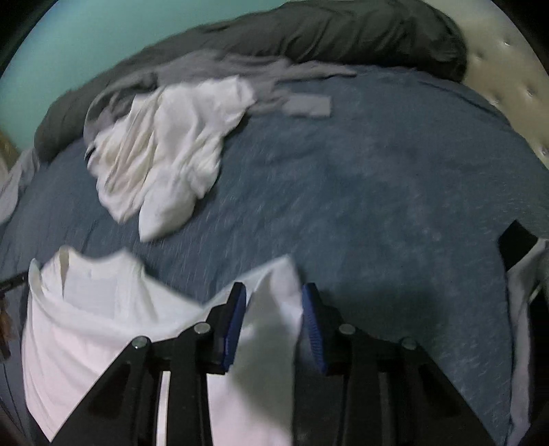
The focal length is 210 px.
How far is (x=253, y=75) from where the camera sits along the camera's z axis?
37.6 cm

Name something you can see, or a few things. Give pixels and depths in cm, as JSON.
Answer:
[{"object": "blue bed", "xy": [377, 178], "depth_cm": 19.5}]

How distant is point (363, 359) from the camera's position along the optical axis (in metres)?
0.06

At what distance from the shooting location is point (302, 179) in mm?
208

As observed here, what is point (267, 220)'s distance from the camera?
189mm

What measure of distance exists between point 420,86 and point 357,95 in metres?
0.20

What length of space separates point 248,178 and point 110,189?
19.6 cm

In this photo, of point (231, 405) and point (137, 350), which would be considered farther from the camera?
point (231, 405)

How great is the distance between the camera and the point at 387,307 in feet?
0.43

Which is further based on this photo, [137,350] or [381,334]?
[381,334]

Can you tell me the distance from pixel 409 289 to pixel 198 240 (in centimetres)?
18.6

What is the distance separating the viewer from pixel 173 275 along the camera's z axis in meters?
0.17

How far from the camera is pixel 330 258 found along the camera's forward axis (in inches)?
6.33

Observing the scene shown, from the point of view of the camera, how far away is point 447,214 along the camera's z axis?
6.26 inches

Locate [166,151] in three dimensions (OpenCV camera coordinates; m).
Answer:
(-0.136, -0.107, 0.224)

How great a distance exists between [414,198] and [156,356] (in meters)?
0.23

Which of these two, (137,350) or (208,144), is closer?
(137,350)

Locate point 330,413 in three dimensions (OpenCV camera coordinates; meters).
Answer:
(0.036, 0.117, 0.100)
